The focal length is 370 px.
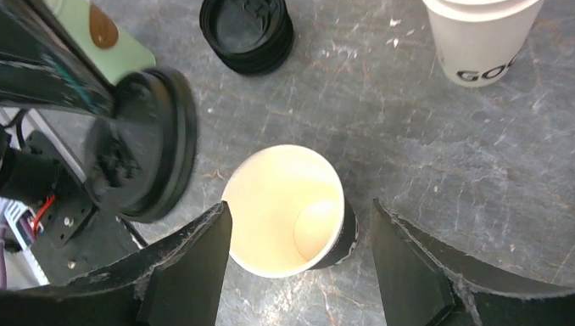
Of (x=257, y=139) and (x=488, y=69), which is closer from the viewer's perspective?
(x=488, y=69)

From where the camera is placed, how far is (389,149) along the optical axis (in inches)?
13.27

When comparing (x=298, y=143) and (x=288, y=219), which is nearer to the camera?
(x=288, y=219)

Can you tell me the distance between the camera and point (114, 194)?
7.87 inches

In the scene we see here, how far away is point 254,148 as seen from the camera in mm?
398

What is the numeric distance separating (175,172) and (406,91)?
0.816 feet

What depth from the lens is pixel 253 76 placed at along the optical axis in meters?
0.427

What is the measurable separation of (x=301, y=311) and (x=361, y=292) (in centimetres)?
5.7

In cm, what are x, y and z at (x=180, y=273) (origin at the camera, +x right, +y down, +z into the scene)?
(-2.6, 2.7, 8.9)

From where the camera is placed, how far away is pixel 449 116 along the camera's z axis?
1.065 feet

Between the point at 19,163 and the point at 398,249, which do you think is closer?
the point at 398,249

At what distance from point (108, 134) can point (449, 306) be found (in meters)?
0.207

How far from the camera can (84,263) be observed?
434 mm

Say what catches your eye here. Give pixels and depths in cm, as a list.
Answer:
- lid (144, 154): 19.5 cm
- dark wall (284, 206): 31.8 cm

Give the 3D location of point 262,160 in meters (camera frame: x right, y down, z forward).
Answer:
(-0.017, -0.002, 0.258)

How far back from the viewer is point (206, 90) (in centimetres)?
45.3

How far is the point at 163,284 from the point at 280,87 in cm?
35.0

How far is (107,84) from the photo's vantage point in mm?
215
